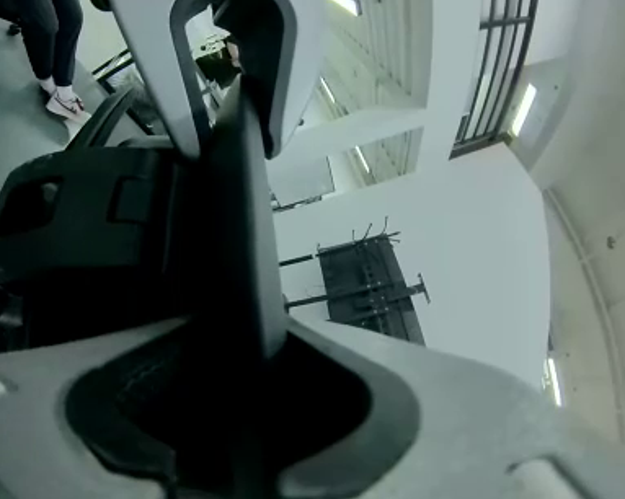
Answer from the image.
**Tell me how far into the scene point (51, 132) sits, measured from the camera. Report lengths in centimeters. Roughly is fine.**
About 65 cm.

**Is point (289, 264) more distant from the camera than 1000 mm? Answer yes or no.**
Yes

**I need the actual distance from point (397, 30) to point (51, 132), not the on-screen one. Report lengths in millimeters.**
It's about 3060 mm.

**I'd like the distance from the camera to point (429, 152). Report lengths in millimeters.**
About 2439 mm from the camera.

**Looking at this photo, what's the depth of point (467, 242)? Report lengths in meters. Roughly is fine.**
Close to 2.36 m.

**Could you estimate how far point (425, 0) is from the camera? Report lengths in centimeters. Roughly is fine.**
It's about 111 cm away.

